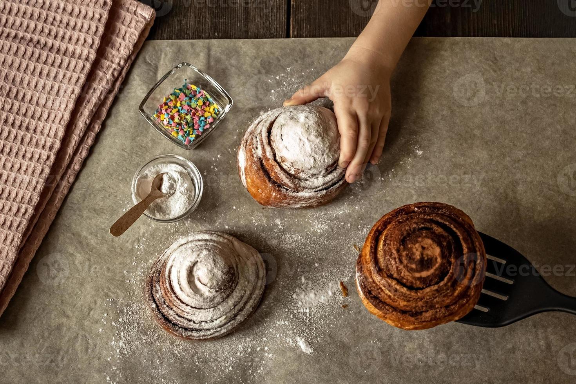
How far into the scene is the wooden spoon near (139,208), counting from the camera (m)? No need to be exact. Approx. 0.50 metres
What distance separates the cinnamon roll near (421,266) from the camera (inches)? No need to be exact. Approx. 16 inches
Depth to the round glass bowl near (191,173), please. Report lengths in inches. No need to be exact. Approx. 21 inches
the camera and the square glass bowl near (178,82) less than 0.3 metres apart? Nope
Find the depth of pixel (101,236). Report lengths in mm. Approx. 535 millimetres
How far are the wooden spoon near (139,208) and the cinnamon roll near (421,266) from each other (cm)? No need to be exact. Approx. 25 centimetres
